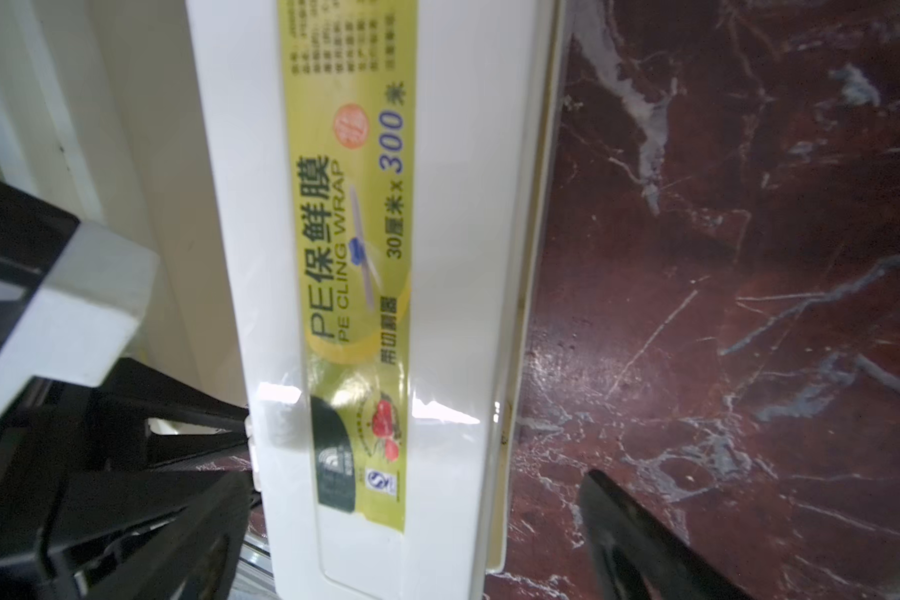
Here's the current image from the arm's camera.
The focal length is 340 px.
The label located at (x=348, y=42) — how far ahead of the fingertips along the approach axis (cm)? 1.9
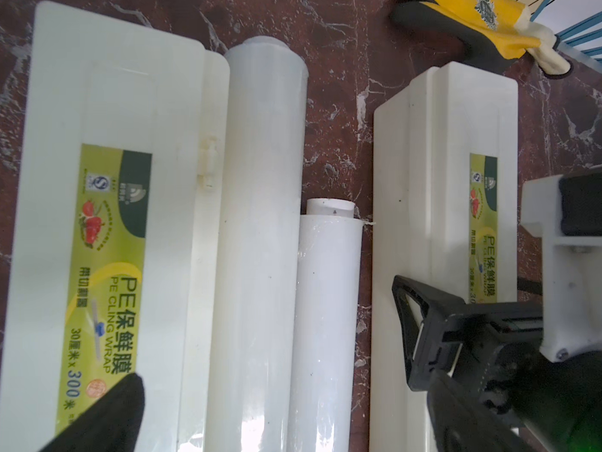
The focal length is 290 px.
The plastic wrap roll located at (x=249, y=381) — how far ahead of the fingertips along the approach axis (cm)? 6.1
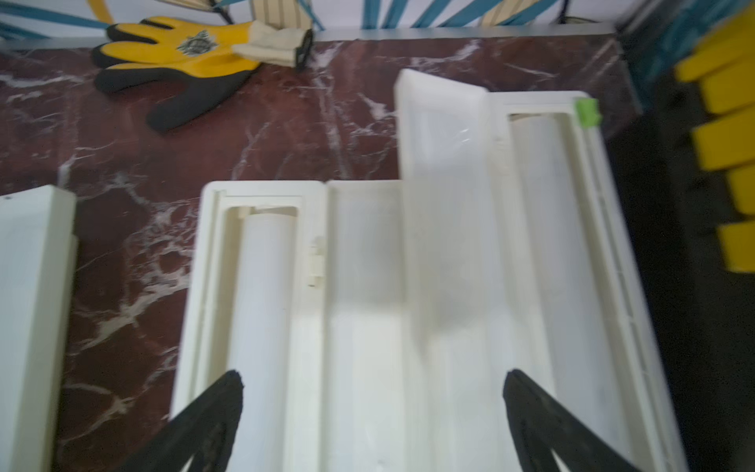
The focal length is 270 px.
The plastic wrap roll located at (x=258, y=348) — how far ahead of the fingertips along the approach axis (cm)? 6.5
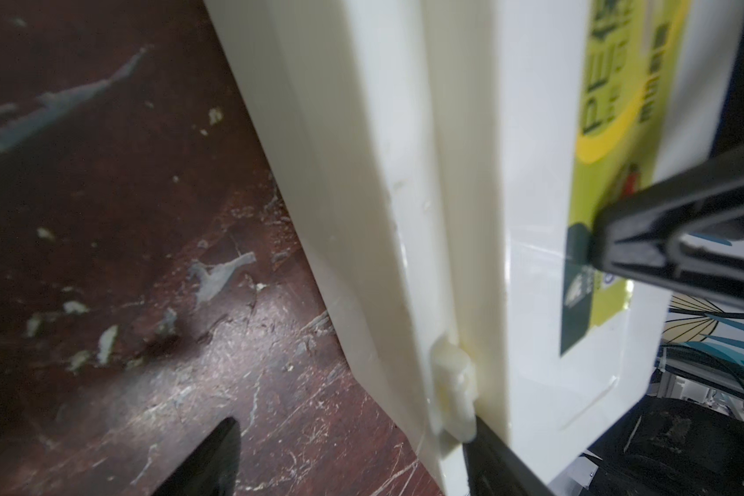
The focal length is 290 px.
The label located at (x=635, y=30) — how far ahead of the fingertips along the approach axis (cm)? 0.8
